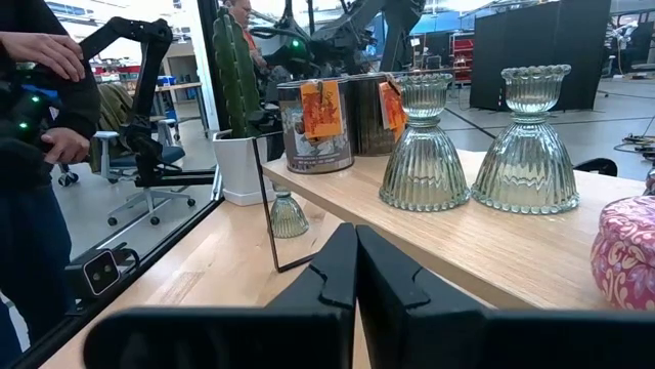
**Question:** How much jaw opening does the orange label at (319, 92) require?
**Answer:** 1.4in

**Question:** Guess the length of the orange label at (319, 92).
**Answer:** 2.0in

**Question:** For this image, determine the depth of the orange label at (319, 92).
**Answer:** 12.3in

